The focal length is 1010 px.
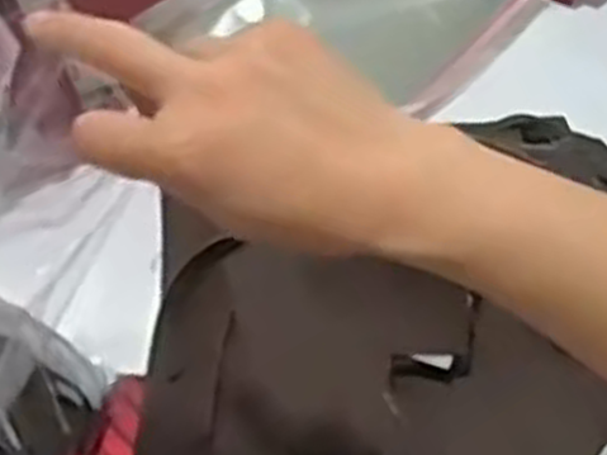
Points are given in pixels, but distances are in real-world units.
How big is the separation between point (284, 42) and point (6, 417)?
11.88 inches

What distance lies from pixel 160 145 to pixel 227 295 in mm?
308

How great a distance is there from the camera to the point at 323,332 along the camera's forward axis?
654 mm

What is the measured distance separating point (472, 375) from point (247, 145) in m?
0.325

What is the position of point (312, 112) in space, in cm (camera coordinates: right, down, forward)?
(0.4, -4.2, 37.4)

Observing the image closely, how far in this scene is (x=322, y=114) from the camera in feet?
1.223

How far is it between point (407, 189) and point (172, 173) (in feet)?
0.274

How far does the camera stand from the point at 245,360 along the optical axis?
0.649 m

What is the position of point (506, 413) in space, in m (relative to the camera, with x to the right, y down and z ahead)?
(0.127, 0.118, 0.637)

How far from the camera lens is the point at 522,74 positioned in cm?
97.5

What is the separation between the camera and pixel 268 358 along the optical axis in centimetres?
64.4

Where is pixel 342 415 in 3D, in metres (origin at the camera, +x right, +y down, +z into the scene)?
(0.026, 0.111, 0.625)

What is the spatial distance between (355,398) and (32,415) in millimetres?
177

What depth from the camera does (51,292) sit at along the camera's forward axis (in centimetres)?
75.8

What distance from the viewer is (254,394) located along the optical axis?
24.89 inches

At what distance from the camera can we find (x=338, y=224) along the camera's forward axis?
0.376 metres

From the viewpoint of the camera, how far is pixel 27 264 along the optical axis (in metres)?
0.755
